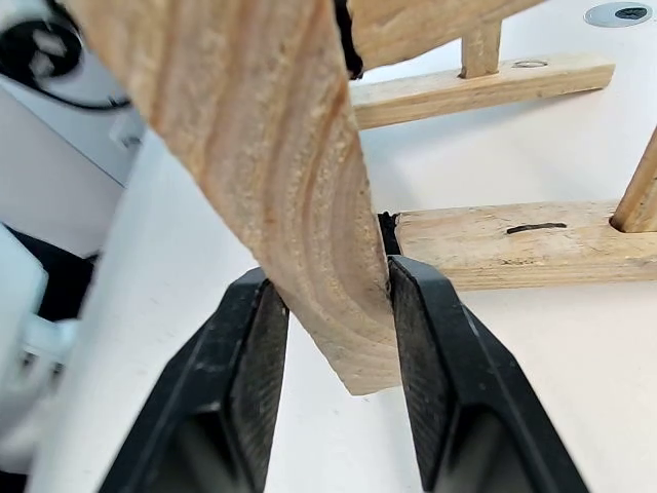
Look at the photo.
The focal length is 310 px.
* **measured depth of point column 121, row 263:** 27 centimeters
* **farther of point column 140, row 194 and point column 543, row 116:** point column 140, row 194
* **point column 408, row 165 depth estimate:** 24 centimeters
* **point column 300, row 271-point column 341, row 473 closer to camera:** point column 300, row 271
* **distance camera to point column 313, row 310:** 8 centimeters
